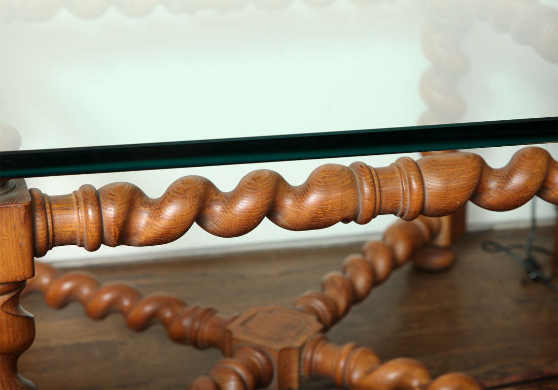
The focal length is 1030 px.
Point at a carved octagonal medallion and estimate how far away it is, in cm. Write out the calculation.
Pixel: (275, 338)
Edges: (238, 317), (300, 354)
Apparent size = √((300 - 238)² + (354 - 317)²) = 72 px
True size ≈ 8.7 cm
Depth = focal length × true size / apparent size = 1030 × 8.7 / 72 = 124.5 cm
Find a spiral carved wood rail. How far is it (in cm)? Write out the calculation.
Pixel: (129, 306)
Edges: (31, 280), (221, 332)
Apparent size = √((221 - 31)² + (332 - 280)²) = 197 px
True size ≈ 26.2 cm
Depth = focal length × true size / apparent size = 1030 × 26.2 / 197 = 137.0 cm
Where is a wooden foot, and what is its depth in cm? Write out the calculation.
Pixel: (433, 258)
Edges: (411, 259), (455, 257)
Apparent size = √((455 - 411)² + (259 - 257)²) = 44 px
True size ≈ 6.8 cm
Depth = focal length × true size / apparent size = 1030 × 6.8 / 44 = 159.2 cm
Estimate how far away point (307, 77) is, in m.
1.049
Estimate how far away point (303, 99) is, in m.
1.017
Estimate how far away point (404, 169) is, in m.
1.002
